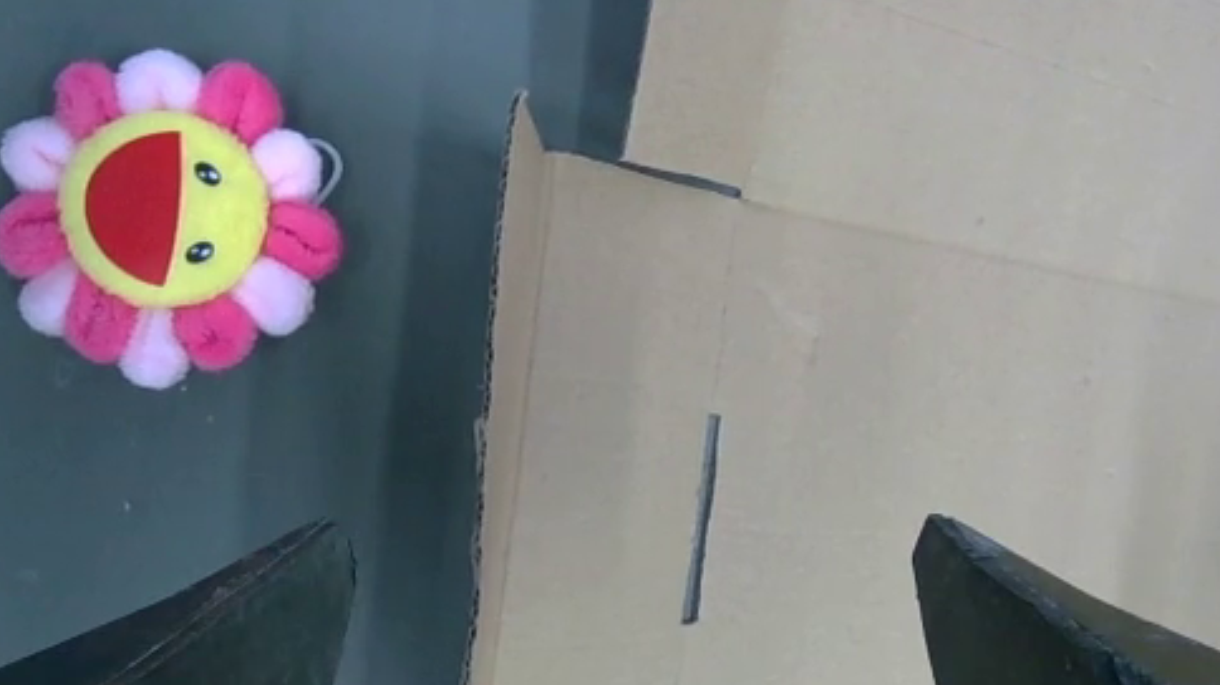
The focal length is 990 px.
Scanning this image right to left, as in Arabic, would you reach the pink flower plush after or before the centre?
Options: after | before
after
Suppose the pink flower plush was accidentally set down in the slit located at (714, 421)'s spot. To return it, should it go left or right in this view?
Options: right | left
left
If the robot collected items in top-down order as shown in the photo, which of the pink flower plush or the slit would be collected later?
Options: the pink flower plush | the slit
the slit
